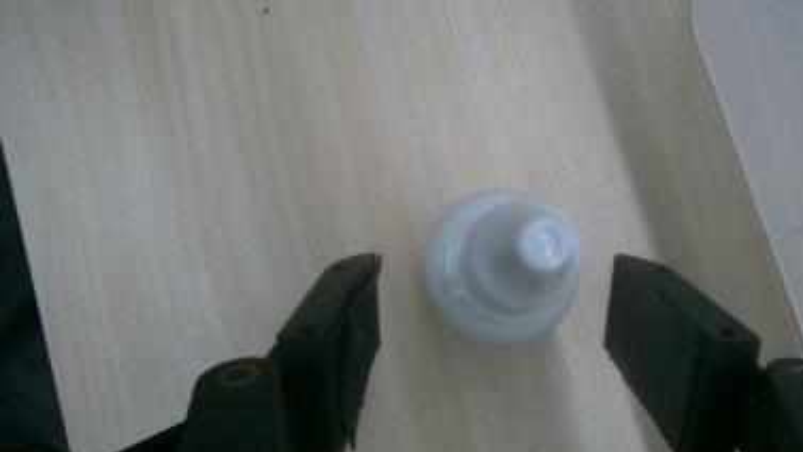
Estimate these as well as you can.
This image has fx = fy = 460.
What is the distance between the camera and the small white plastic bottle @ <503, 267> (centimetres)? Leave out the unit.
13

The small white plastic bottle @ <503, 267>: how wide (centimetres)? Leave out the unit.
5

